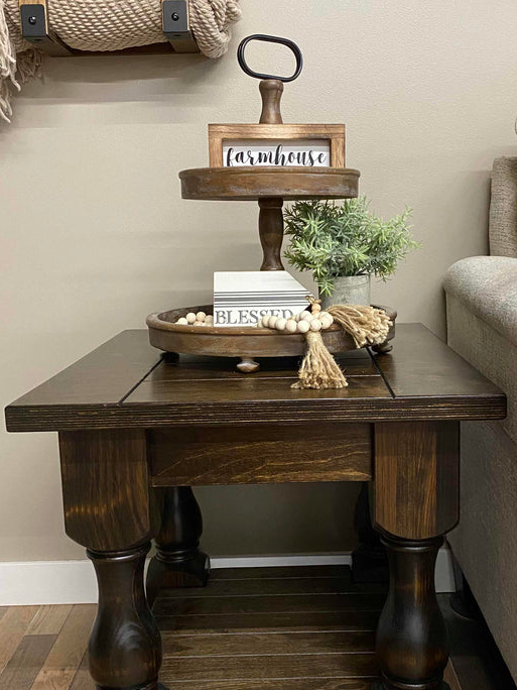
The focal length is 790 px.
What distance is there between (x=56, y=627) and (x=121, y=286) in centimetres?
68

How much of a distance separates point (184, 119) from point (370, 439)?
2.76ft

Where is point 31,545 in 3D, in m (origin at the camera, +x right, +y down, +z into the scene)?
(-0.47, 0.41, 1.67)

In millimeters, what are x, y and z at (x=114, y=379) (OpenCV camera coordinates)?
(-182, 45, 1021)

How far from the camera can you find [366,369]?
3.43 ft

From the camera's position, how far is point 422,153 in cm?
152

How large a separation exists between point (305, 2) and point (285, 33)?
0.07 metres

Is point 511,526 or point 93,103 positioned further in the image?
point 93,103

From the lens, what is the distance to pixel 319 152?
1088 mm

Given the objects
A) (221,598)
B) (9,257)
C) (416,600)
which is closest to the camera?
(416,600)

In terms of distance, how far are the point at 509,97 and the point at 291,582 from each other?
38.8 inches

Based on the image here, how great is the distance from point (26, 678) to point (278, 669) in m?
0.53

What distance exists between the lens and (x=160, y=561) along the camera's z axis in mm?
1435

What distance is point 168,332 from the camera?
1054 millimetres

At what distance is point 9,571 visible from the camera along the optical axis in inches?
65.4

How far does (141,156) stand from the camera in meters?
1.53

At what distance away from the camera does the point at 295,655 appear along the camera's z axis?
1.14 metres

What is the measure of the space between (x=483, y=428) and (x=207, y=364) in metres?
0.43

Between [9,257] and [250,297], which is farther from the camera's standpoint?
[9,257]

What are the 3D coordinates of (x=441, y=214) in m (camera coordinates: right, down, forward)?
(0.36, -0.25, 1.54)

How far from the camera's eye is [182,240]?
5.10ft

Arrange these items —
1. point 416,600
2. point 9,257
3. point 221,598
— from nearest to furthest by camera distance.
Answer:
point 416,600 → point 221,598 → point 9,257
